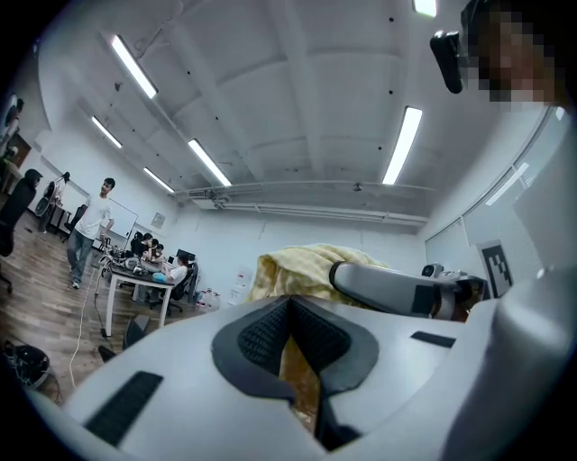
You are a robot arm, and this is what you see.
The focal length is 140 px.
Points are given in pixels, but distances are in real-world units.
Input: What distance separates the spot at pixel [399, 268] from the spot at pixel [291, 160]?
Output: 131.2 inches
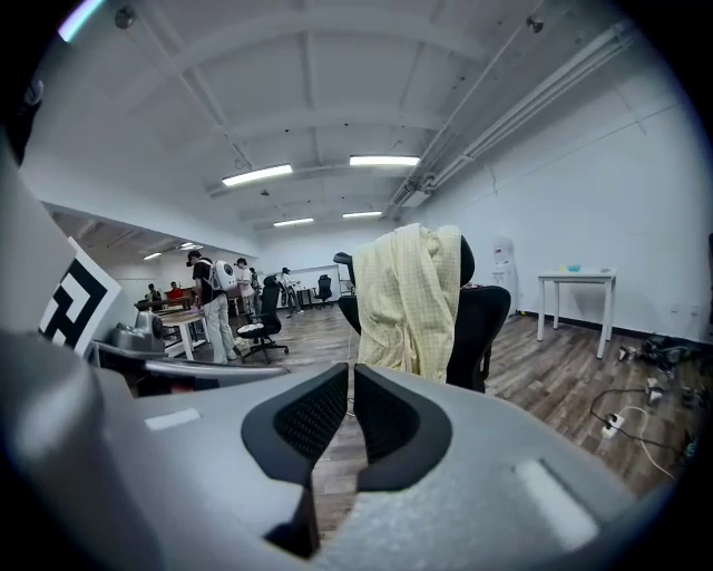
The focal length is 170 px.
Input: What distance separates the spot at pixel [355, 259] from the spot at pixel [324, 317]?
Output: 158.9 inches
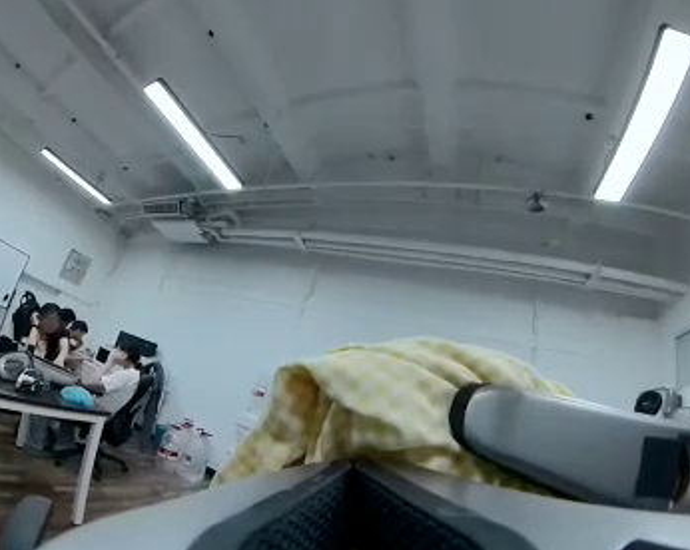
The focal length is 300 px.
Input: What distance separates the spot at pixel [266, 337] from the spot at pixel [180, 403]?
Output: 51.6 inches
